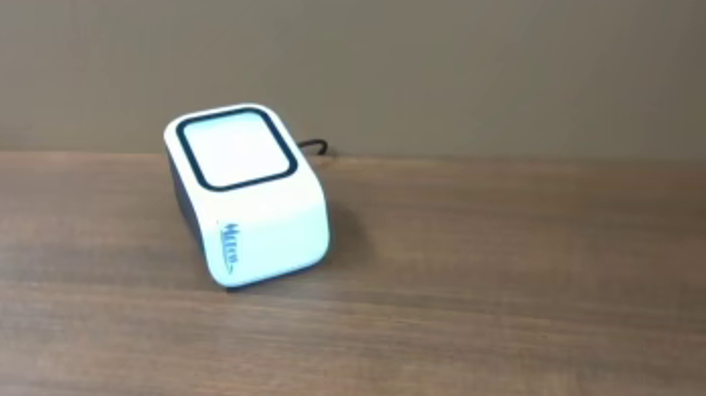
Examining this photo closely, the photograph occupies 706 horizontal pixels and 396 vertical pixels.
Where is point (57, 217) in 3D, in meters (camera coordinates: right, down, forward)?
(-0.252, 0.016, 0.545)

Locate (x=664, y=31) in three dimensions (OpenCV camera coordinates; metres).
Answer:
(0.256, -0.138, 0.551)

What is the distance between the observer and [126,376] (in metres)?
0.371

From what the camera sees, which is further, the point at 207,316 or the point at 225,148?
the point at 225,148

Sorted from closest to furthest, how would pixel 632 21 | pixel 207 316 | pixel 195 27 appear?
pixel 207 316 < pixel 632 21 < pixel 195 27

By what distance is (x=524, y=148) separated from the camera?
0.617m

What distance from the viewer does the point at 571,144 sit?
609 mm

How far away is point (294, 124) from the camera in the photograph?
633mm

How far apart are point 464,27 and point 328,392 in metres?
0.347

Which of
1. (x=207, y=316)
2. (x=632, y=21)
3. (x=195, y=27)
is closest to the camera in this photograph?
(x=207, y=316)

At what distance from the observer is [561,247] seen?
1.590 feet

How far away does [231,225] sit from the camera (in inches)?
16.83

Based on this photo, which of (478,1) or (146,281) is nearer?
(146,281)

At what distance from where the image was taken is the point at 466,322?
1.346 ft

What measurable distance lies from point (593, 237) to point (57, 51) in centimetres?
51.3

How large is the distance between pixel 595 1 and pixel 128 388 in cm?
45.9

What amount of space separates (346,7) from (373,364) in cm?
32.6

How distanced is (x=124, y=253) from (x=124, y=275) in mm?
31

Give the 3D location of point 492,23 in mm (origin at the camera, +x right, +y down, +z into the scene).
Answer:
(118, -149, 564)

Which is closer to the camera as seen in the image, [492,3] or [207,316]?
[207,316]

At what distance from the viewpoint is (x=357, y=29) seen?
1.901 ft

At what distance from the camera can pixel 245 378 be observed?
1.208 feet

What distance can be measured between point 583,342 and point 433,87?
284 millimetres
